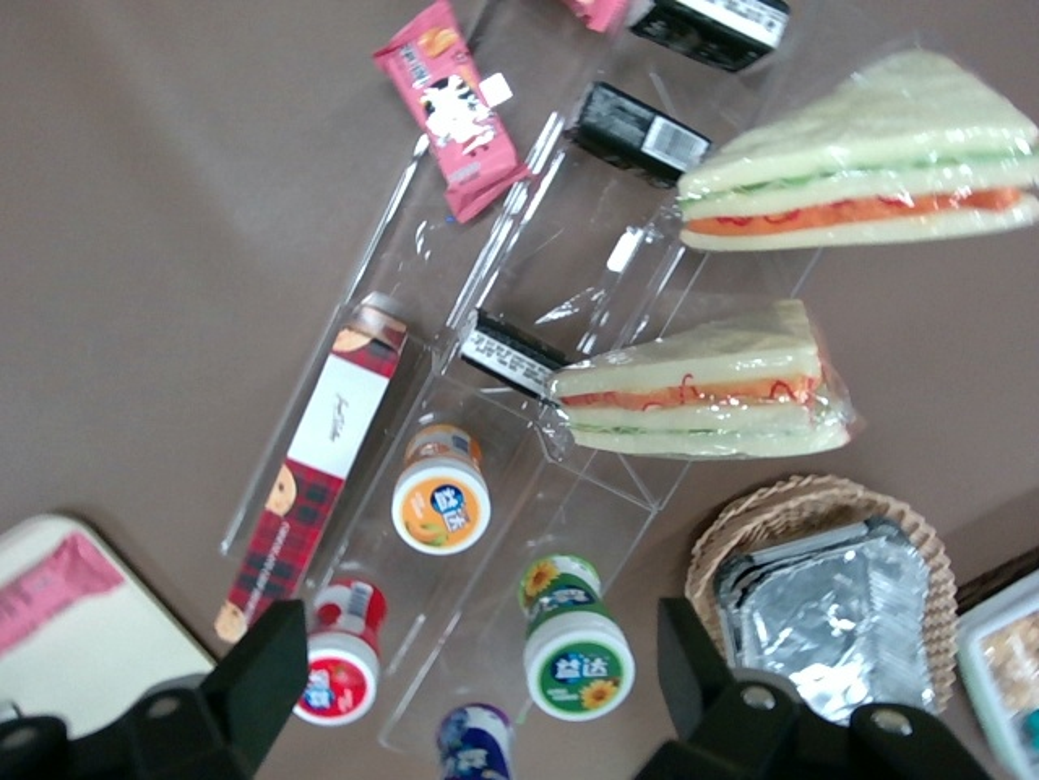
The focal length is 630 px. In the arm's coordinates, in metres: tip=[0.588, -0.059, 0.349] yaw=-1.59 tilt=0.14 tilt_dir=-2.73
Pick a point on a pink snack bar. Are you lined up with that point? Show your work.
Pink snack bar: pixel (427, 60)
Going straight down, the gripper lands at: (489, 347)
Offset right in the image ~ -0.031 m
Offset up in the image ~ 0.193 m
Image right, in the arm's axes = (cos(yaw), sin(yaw)) = (cos(-1.59), sin(-1.59)) = (-0.019, -1.000)
Image up, in the arm's axes = (-sin(yaw), cos(yaw)) = (1.000, -0.019)
Move = offset right * image right + offset up * image up = -0.031 * (-0.019, -1.000) + 0.193 * (1.000, -0.019) = (0.194, 0.027) m
New position = tip + move = (0.588, -0.059) + (0.194, 0.027) = (0.782, -0.032) m
Length of the move = sqrt(0.194**2 + 0.027**2) = 0.196 m
Lined up (within 0.02 m)? 0.196 >= 0.02, so no
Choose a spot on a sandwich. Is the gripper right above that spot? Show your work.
Sandwich: pixel (911, 153)
Going straight down, the gripper lands at: (489, 347)
Offset right in the image ~ 0.182 m
Offset up in the image ~ 0.118 m
Image right, in the arm's axes = (cos(yaw), sin(yaw)) = (cos(-1.59), sin(-1.59)) = (-0.019, -1.000)
Image up, in the arm's axes = (-sin(yaw), cos(yaw)) = (1.000, -0.019)
Move = offset right * image right + offset up * image up = 0.182 * (-0.019, -1.000) + 0.118 * (1.000, -0.019) = (0.115, -0.184) m
New position = tip + move = (0.588, -0.059) + (0.115, -0.184) = (0.703, -0.243) m
Length of the move = sqrt(0.115**2 + (-0.184)**2) = 0.217 m
Lined up (within 0.02 m)? 0.217 >= 0.02, so no
